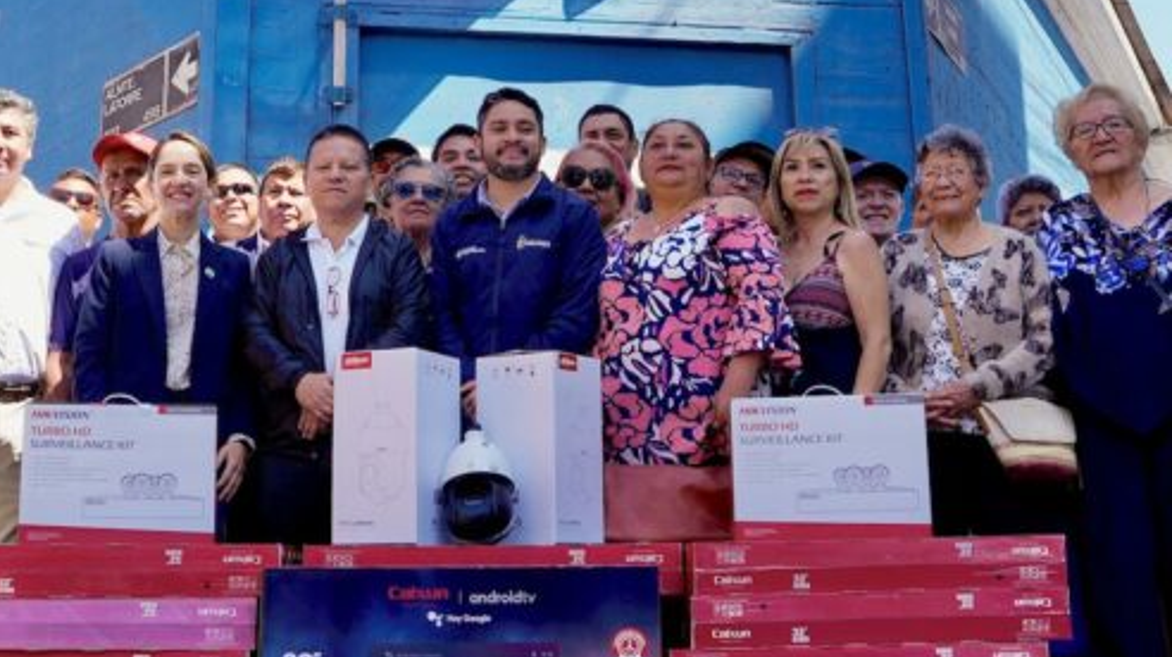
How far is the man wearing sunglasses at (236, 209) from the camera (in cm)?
586.3
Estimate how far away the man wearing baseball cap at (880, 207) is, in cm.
602.0
